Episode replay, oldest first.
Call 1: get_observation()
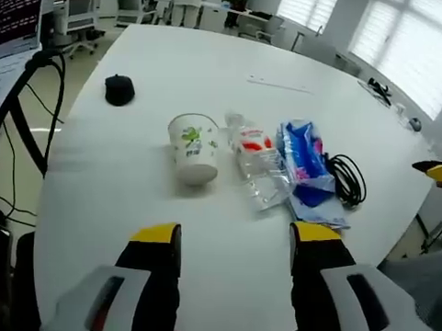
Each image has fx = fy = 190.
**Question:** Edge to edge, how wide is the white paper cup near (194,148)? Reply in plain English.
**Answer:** About 5.6 centimeters.

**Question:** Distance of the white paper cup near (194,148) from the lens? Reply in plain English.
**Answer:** Its depth is about 23.4 centimeters.

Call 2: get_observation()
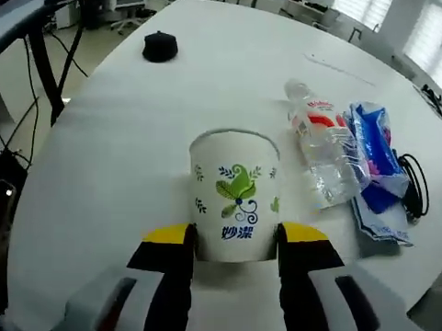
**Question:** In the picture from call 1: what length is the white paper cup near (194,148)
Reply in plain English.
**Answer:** Around 9.8 centimeters long.

